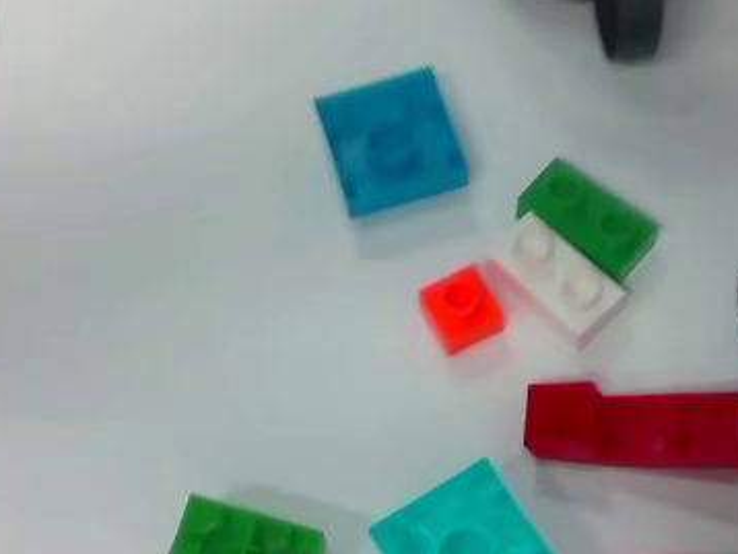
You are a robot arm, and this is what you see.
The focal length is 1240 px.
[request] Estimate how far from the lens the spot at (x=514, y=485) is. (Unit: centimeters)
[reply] approximately 28.0 cm
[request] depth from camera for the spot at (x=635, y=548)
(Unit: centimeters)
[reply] approximately 27.1 cm
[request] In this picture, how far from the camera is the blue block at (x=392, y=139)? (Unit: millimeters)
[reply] approximately 316 mm
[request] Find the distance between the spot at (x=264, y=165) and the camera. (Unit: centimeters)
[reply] approximately 32.4 cm
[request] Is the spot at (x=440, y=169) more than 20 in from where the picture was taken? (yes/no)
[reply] no
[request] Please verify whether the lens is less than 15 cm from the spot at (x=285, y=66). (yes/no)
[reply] no
